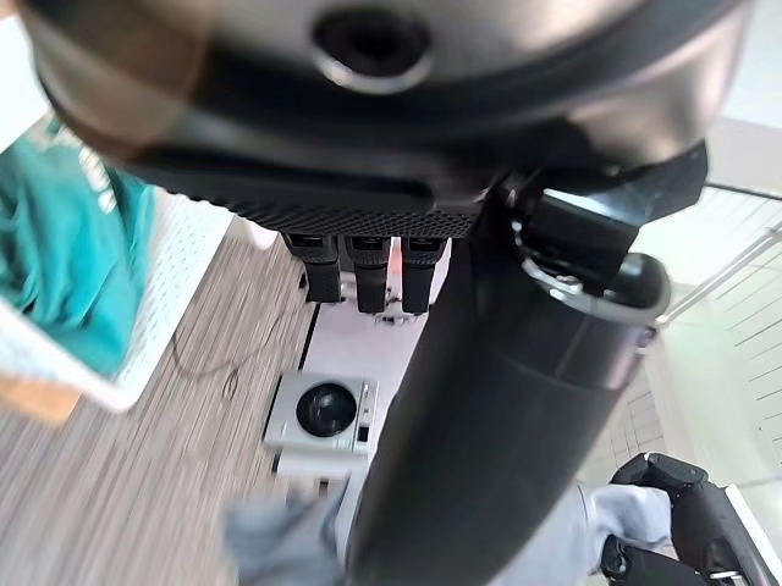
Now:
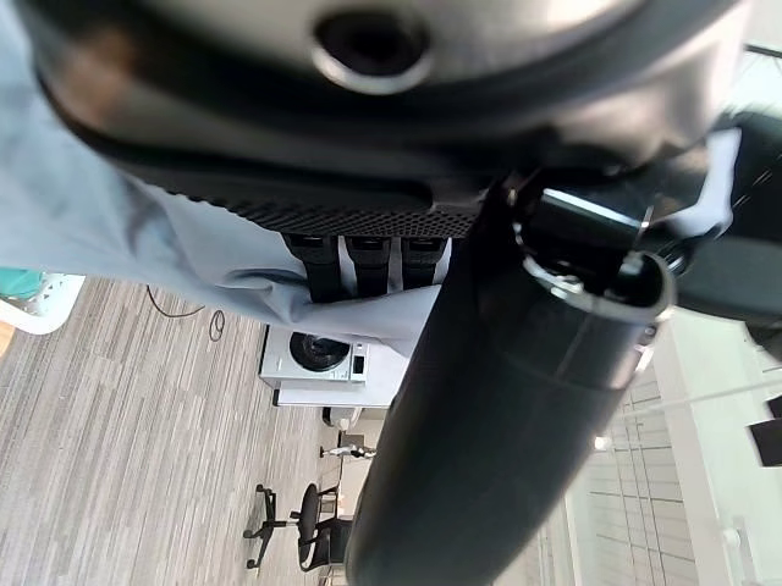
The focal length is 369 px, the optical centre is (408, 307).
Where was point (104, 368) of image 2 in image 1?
[123, 426]
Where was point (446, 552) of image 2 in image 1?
on the gripper
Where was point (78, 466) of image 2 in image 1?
[81, 526]
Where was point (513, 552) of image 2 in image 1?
on the gripper
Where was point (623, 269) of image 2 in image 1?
on the gripper
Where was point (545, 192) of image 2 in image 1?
on the gripper
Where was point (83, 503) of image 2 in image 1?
[79, 566]
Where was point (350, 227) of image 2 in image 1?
on the gripper
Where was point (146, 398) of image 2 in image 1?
[154, 459]
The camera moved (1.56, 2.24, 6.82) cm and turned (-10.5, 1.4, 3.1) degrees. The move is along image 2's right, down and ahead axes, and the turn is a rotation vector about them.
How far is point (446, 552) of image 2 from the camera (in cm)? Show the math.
In image 1: it moves with the camera, so can't triangulate
Estimated depth ≈ 8.4 cm
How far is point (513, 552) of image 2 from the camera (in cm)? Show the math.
In image 1: it moves with the camera, so can't triangulate
Estimated depth ≈ 8.2 cm
